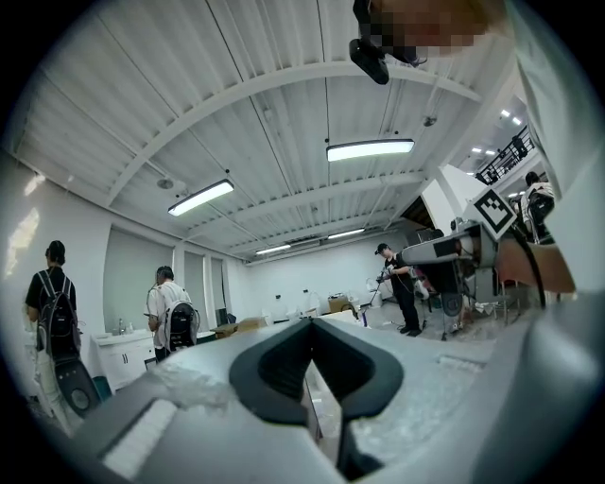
Could you tell me how far apart the surface at <203, 224> and the surface at <332, 126> really are?
(A) 185 cm
(B) 318 cm
(C) 107 cm
(B)
Does the camera see the surface at <284, 269> at a greater distance than the surface at <309, 215>?
(A) Yes
(B) No
(A)
What's the camera's distance to the surface at <332, 126>?
(A) 143 cm
(B) 219 cm
(A)
Give me the difference in range between the surface at <401, 240> and the surface at <271, 127>, the first being farther.
(A) 638 cm
(B) 176 cm
(C) 336 cm
(C)
